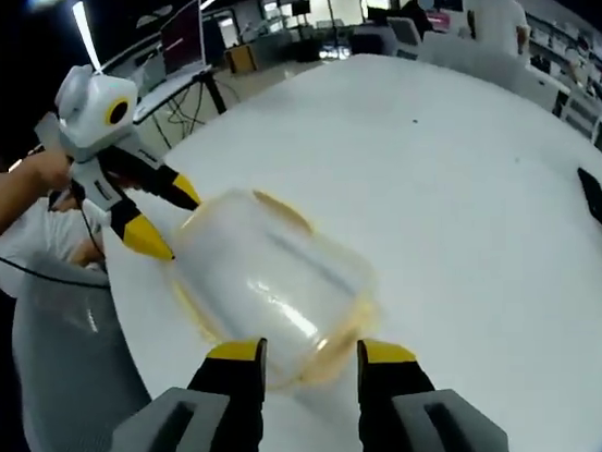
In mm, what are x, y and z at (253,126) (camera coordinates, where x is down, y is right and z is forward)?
(-218, -105, 465)

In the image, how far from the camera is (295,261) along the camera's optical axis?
0.777ft

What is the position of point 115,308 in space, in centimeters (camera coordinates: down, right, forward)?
(12.2, -28.9, 25.4)

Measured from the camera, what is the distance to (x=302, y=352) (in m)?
0.18

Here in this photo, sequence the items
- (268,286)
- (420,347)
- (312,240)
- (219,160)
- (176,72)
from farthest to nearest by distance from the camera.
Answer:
(176,72)
(219,160)
(312,240)
(268,286)
(420,347)

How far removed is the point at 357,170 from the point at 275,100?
1.248 ft

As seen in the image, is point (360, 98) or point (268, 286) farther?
point (360, 98)

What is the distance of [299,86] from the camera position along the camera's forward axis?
0.59 metres

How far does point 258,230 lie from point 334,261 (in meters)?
0.10

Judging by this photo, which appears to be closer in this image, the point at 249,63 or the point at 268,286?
the point at 268,286

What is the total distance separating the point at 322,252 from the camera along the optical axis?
23.7 centimetres

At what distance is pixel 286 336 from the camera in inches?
7.52

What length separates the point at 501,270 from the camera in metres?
0.17

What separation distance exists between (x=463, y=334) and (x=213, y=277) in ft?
0.87

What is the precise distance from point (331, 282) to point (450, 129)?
1.171 ft

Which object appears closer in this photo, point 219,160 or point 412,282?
point 412,282

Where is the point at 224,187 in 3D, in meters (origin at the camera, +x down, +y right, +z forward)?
(-0.061, -0.119, 0.345)

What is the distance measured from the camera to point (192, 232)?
0.30 metres

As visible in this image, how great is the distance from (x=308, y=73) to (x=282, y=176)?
23.02 inches

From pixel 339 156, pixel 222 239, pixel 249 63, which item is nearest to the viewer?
pixel 222 239

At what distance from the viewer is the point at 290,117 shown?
0.45 meters

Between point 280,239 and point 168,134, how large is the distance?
1079 mm

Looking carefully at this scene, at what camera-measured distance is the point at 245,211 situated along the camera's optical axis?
11.81 inches
